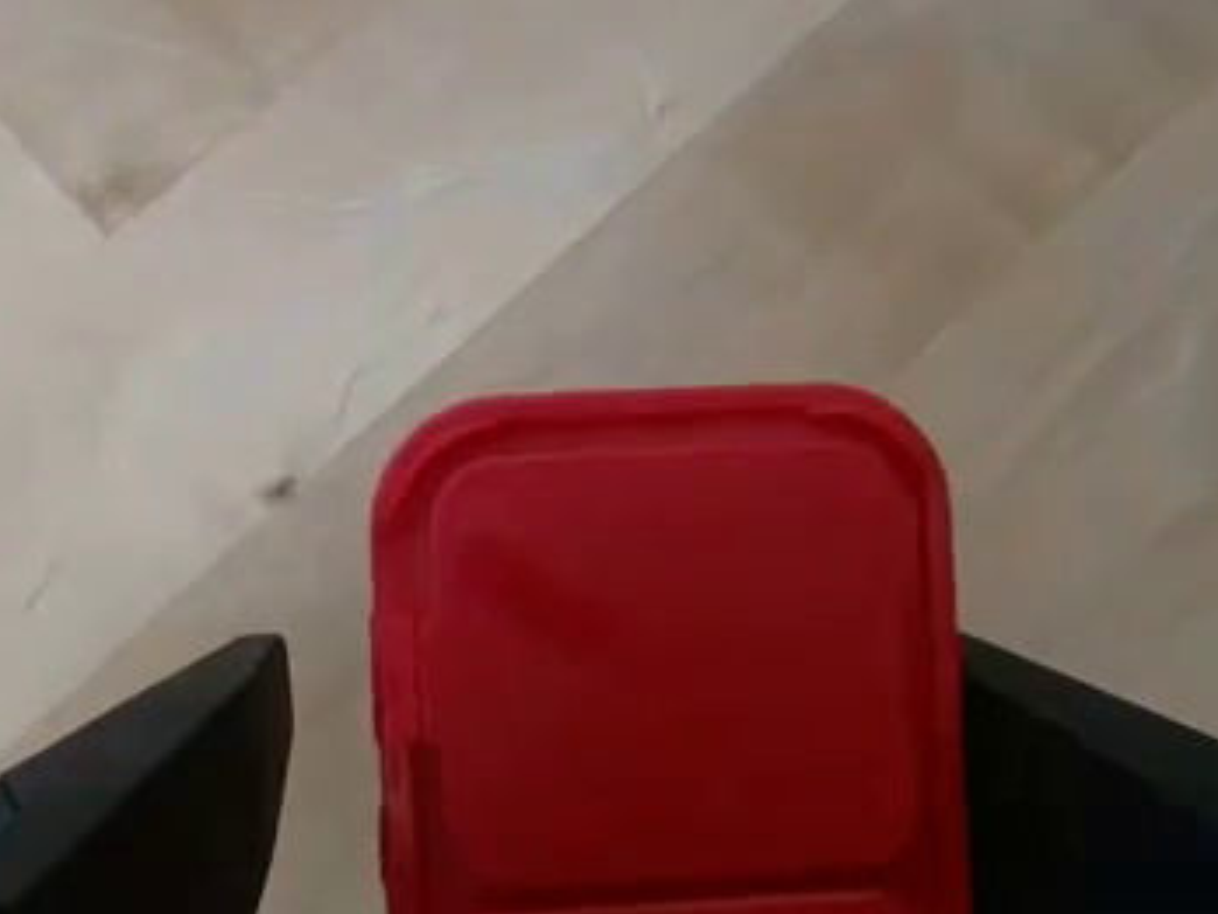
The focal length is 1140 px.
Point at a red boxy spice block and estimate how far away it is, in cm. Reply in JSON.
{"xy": [666, 635], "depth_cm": 8.9}
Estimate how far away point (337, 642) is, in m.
0.169
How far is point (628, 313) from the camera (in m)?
0.172
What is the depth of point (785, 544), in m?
0.089
